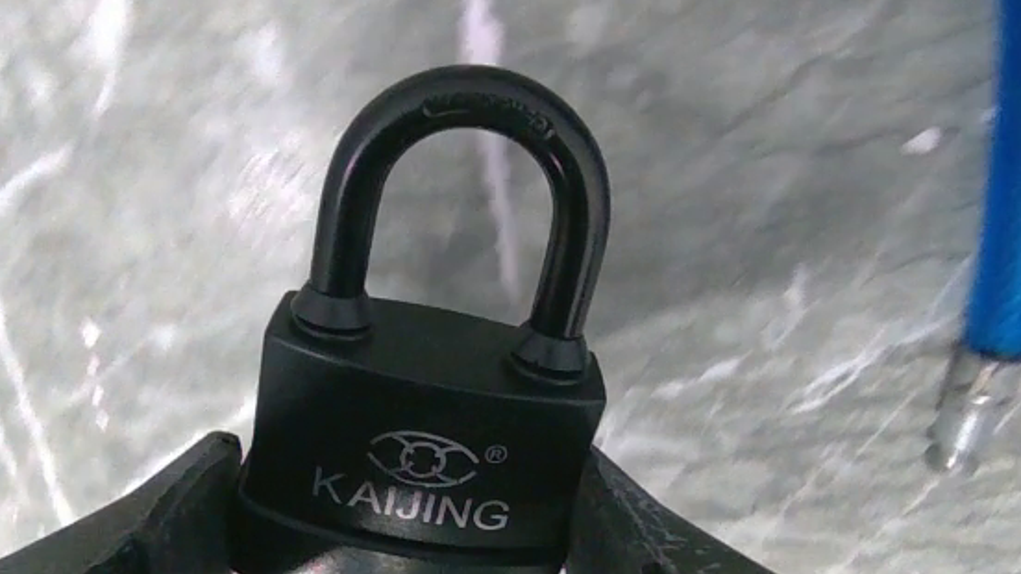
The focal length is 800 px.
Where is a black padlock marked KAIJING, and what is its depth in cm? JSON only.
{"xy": [430, 406], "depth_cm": 11.7}
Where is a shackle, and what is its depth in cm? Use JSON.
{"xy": [457, 97], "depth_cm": 10.7}
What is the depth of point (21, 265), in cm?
17.7
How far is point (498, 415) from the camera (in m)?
0.118
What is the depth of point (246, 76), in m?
0.139
